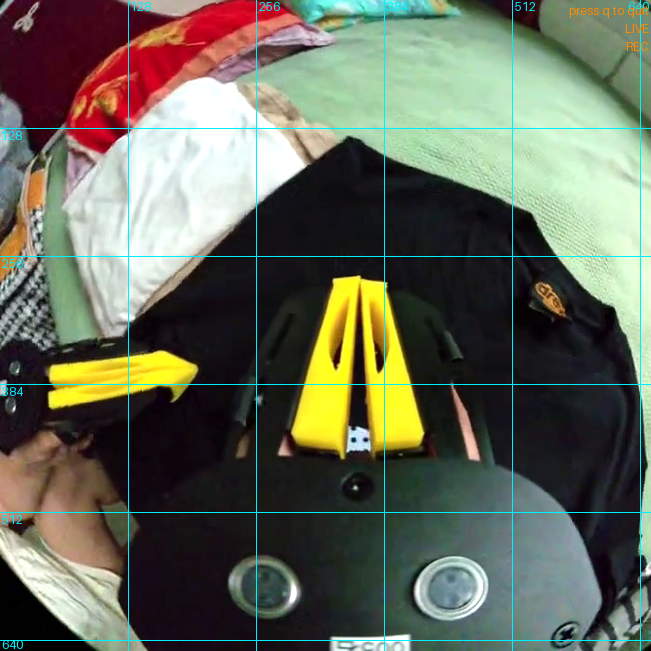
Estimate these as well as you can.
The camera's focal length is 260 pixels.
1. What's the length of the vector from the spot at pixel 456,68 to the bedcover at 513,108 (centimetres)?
~15.3 cm
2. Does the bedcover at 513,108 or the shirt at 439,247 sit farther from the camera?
The bedcover, by depth.
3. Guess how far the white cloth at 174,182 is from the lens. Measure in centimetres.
It's roughly 23.8 cm from the lens.
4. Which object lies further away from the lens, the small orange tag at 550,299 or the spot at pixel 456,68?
The spot at pixel 456,68 is farther.
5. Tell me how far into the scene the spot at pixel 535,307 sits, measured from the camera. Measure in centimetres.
Roughly 18.3 cm.
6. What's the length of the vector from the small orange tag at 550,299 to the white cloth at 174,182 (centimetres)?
Roughly 40.8 cm.
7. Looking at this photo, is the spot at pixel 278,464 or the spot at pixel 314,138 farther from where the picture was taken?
That's the spot at pixel 314,138.
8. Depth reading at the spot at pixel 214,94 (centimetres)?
I'd estimate 24.6 cm.
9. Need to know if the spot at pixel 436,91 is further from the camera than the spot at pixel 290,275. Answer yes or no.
yes
